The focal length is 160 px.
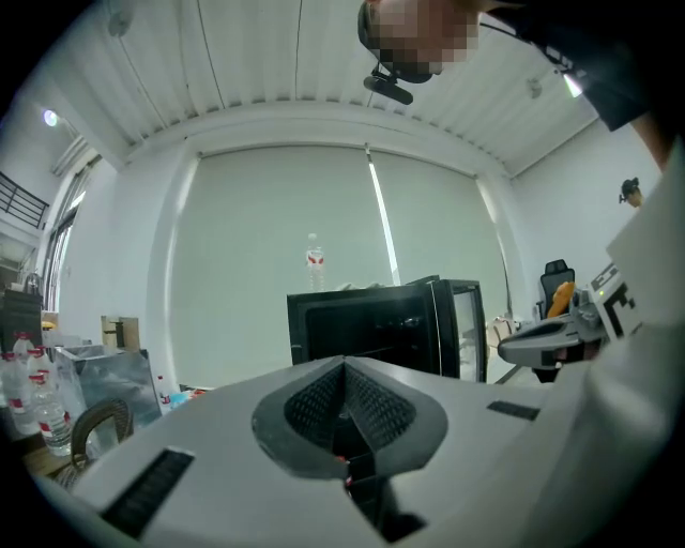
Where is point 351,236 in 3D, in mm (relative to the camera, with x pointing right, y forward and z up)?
(84, 1244, 309)

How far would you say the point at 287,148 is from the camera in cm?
133.6

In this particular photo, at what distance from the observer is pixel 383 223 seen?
1320mm

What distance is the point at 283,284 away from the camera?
1.088 metres

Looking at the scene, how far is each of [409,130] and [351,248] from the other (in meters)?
1.610

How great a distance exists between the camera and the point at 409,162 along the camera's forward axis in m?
1.566

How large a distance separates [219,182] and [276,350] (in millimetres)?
1522

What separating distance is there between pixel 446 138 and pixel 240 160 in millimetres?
2403

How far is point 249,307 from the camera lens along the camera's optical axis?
1018mm

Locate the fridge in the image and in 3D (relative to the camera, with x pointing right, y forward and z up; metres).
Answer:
(375, 320), at (0.095, 0.435, -0.126)

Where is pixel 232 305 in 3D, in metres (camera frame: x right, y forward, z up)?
(-0.753, 0.998, -0.211)

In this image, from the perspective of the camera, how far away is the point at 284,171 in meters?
1.269

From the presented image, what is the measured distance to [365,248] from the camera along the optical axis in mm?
1243

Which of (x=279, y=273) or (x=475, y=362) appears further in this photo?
(x=279, y=273)

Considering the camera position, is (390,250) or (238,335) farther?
(390,250)

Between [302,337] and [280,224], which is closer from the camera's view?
[302,337]

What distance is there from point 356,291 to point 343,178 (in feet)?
4.407

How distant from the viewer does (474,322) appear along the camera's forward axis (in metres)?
0.543
